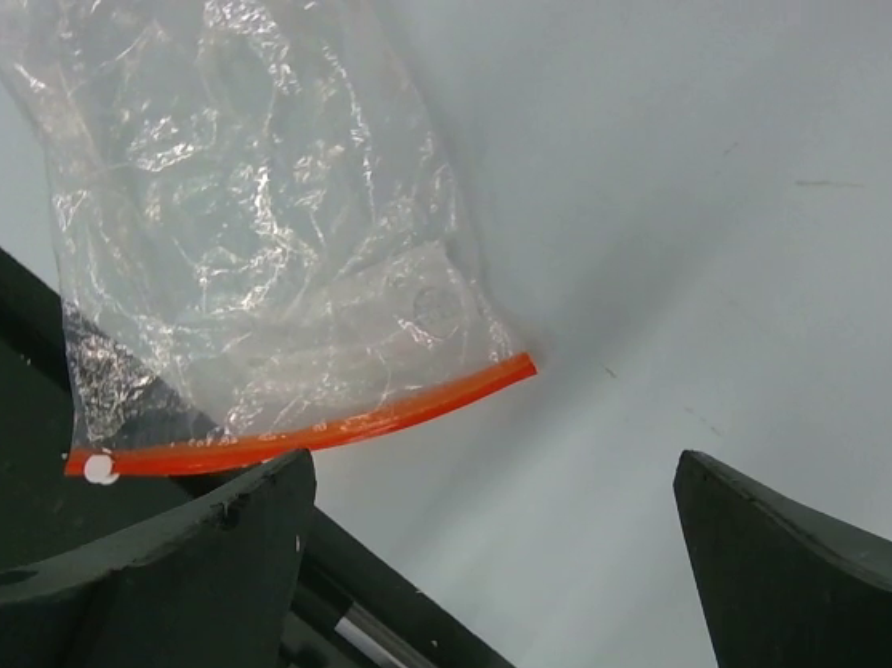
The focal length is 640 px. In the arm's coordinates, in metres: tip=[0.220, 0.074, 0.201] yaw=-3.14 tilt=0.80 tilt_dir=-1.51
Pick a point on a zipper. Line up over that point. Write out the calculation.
Zipper: pixel (322, 430)
Spot straight below the gripper: (520, 384)
Offset right in the picture ≈ -0.094 m
Offset up in the picture ≈ -0.018 m
Picture right, in the arm's axes = (cos(yaw), sin(yaw)) = (cos(-3.14), sin(-3.14)) = (-1.000, -0.002)
Picture up, in the arm's axes = (-sin(yaw), cos(yaw)) = (0.002, -1.000)
Move = offset right · picture right + offset up · picture up = -0.094 · (-1.000, -0.002) + (-0.018) · (0.002, -1.000) = (0.094, 0.018) m
Target = tip + move = (0.220, 0.074) + (0.094, 0.018) = (0.314, 0.092) m
Distance to move = √(0.094² + 0.018²) = 0.096 m
Lined up before the move (within 0.02 m)? 0.096 ≥ 0.02, so no
